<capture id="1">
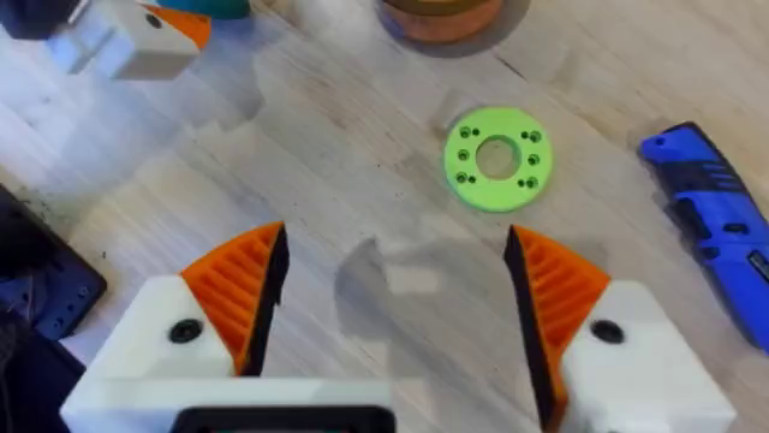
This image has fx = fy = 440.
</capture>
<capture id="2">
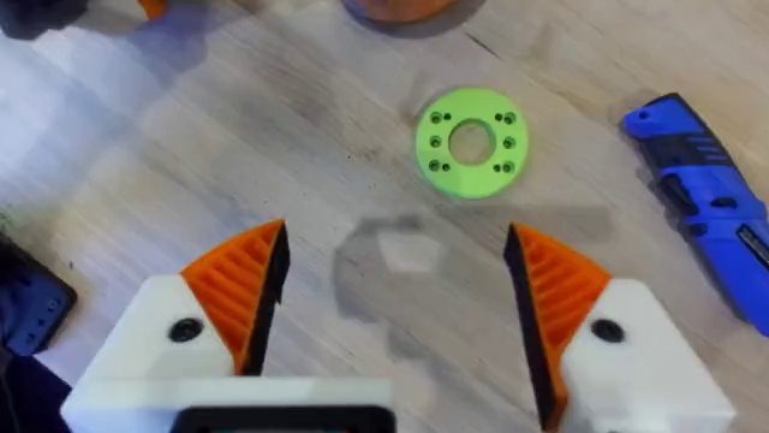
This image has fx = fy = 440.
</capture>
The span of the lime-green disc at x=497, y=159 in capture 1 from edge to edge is 89 millimetres.
